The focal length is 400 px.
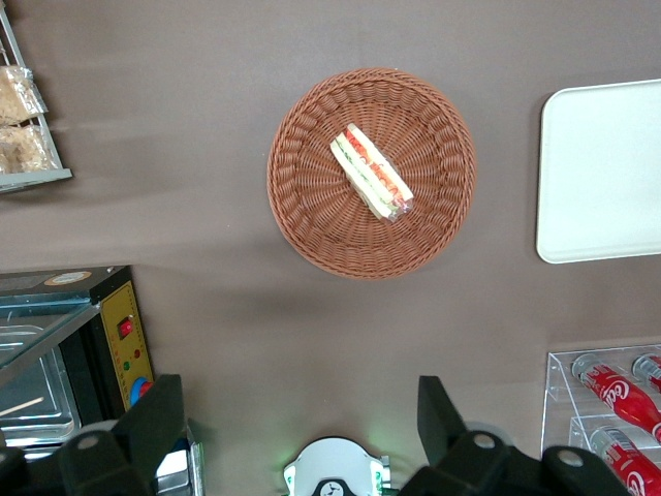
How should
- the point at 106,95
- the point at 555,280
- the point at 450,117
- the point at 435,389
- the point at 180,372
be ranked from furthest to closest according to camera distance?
the point at 180,372
the point at 555,280
the point at 106,95
the point at 450,117
the point at 435,389

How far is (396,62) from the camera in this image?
0.570 meters

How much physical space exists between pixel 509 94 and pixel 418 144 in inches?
5.94

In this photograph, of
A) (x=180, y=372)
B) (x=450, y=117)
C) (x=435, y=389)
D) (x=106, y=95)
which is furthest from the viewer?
(x=180, y=372)

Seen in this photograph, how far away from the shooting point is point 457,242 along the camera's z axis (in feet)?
2.111

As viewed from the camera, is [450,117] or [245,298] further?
[245,298]

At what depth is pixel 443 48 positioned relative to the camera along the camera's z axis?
0.565 m

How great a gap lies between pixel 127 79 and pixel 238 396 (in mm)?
546

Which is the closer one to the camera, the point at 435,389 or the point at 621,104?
the point at 435,389

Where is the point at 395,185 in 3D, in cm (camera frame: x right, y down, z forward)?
(7.7, -8.5, 50.1)

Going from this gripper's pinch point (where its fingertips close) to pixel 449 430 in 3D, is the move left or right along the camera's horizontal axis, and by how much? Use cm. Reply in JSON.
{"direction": "right", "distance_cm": 4.5}

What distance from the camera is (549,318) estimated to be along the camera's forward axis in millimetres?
681

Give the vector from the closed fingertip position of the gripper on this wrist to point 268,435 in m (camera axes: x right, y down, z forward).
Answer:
(-0.110, 0.288, 0.582)

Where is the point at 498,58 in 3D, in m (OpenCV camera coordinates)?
(0.236, -0.279, 0.568)

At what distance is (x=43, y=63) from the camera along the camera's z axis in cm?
56.9

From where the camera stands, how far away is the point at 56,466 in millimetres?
99

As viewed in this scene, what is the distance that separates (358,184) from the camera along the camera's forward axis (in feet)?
1.719

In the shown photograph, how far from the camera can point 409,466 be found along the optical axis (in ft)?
2.518

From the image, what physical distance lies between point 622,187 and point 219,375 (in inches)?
28.80

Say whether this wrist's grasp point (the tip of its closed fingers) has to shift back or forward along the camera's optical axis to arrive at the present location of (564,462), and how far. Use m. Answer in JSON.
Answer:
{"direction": "back", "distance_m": 0.070}

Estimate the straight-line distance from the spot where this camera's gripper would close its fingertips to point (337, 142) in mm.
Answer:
450

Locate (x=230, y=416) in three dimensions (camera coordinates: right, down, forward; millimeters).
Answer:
(-189, 301, 735)

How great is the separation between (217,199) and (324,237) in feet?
0.581

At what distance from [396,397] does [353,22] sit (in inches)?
24.11

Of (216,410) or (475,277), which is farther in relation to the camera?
(216,410)

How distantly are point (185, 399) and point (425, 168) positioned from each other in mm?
577

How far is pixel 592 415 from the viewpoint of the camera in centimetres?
72.6
